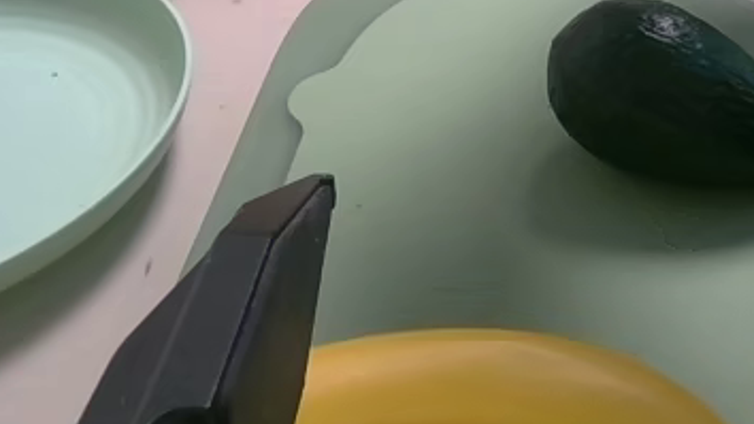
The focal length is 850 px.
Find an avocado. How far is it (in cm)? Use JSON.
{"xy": [654, 90], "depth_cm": 26.8}
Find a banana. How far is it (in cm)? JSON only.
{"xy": [565, 416], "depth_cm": 20.0}
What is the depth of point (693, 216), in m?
0.29
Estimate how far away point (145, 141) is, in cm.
30.1
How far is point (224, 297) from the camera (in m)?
0.09
